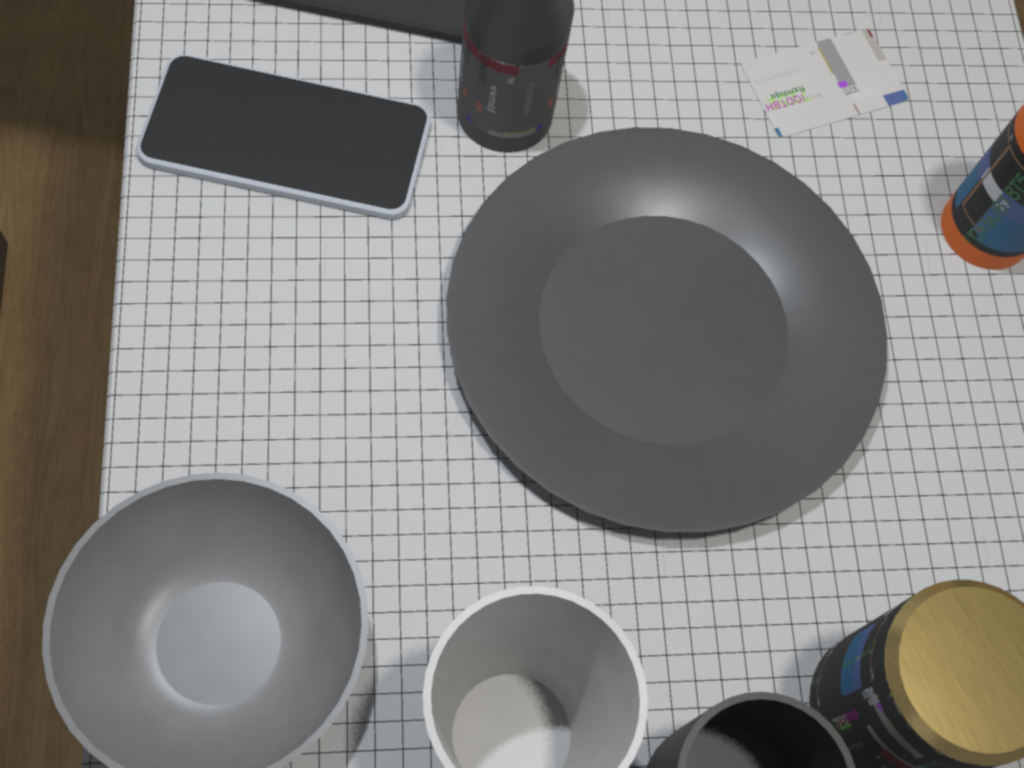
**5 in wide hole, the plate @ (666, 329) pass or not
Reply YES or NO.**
NO

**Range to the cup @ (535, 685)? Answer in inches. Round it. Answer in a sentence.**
The cup @ (535, 685) has a depth from the camera of 24 in.

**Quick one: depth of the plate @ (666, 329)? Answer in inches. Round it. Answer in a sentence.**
The plate @ (666, 329) has a depth from the camera of 27 in.

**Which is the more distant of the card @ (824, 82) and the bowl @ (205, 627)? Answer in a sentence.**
Checking the card @ (824, 82) against the bowl @ (205, 627), the farther from the camera turns out to be the card.

